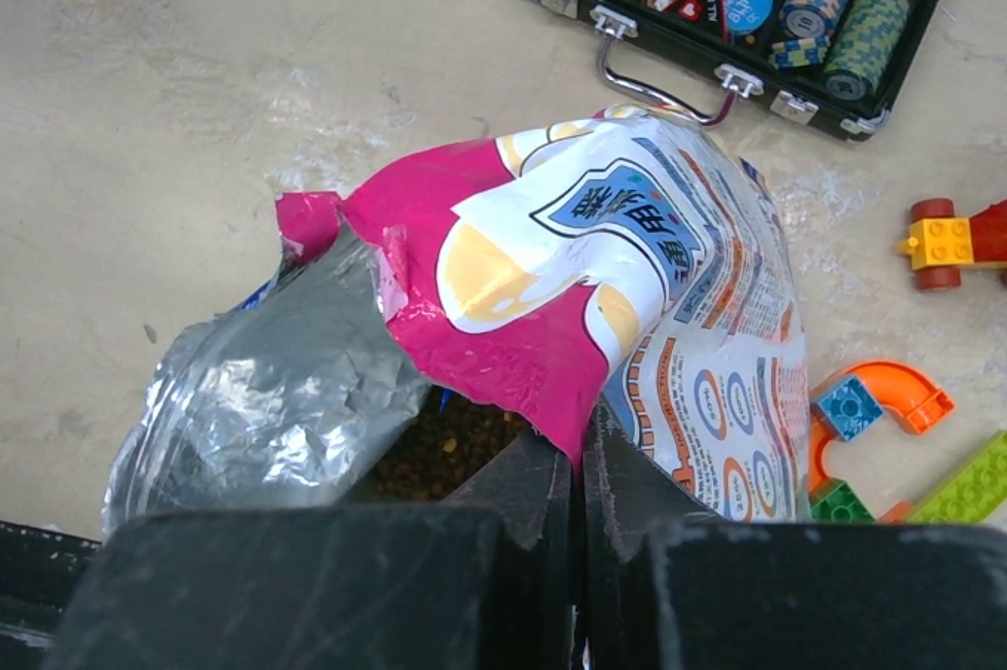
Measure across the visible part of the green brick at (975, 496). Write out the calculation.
Physical size ≈ 3.2 cm
Edges: (955, 473), (990, 512)
Size in the image = √((990 - 955)² + (512 - 473)²) = 52 px
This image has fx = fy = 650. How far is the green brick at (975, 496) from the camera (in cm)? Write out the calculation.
Depth = focal length × physical size / size in the image = 650 × 3.2 / 52 = 40.0 cm
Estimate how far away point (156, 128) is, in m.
0.459
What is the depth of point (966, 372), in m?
0.449
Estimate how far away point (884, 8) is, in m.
0.433
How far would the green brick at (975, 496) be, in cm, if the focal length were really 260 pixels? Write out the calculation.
Depth = focal length × physical size / size in the image = 260 × 3.2 / 52 = 16.0 cm
